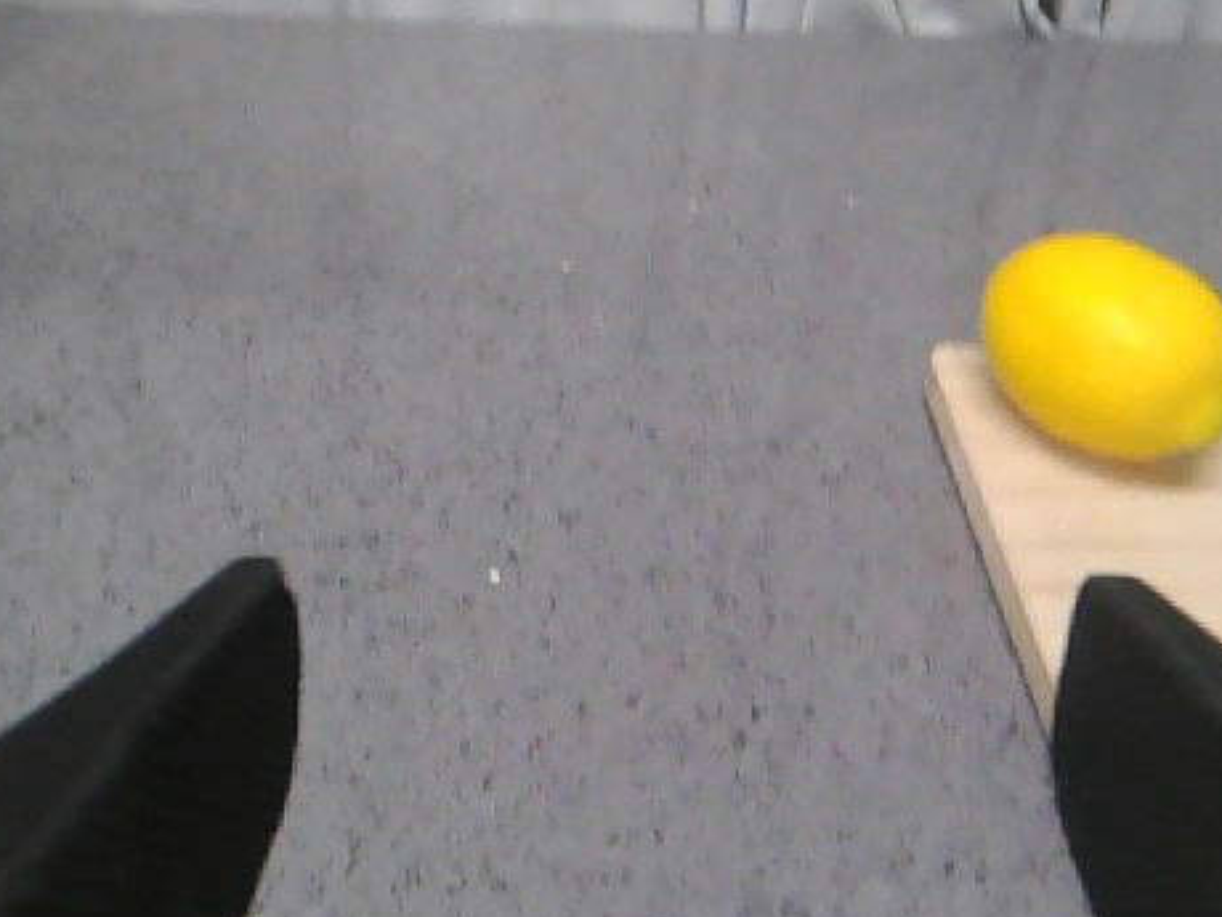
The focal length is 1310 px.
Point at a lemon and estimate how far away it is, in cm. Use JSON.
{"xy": [1117, 349], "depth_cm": 38.5}
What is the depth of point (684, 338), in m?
0.493
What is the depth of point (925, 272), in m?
0.540
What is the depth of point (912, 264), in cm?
54.4
